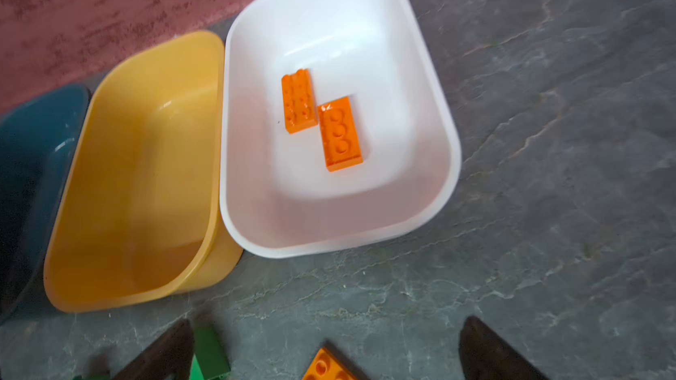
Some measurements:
(1) Across and up/down, how far is the orange brick at [296, 83] from where the TCP is pointing?
Solution: 2.4 centimeters to the left, then 4.3 centimeters up
(2) Is the white plastic tub at [334, 24] located at the right of the gripper, in this picture? (Y/N)
Solution: Y
(3) Sideways distance, fingertips to the mustard yellow plastic tub at [142, 242]?
Solution: 18.4 centimeters to the left
(4) How big is the sideways gap from the hand to the dark teal tub at [1, 230], and which way?
Solution: 37.3 centimeters to the left
